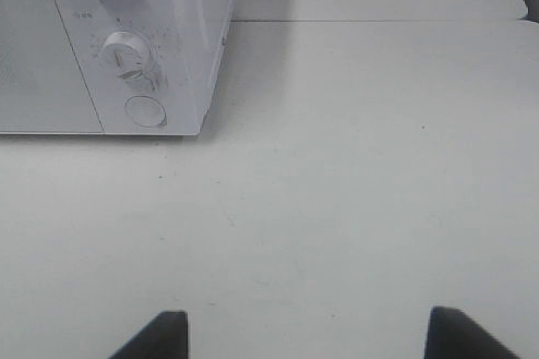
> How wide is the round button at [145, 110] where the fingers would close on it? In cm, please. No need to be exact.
Close to 4 cm.
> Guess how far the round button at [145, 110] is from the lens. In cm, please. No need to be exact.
51 cm, roughly.
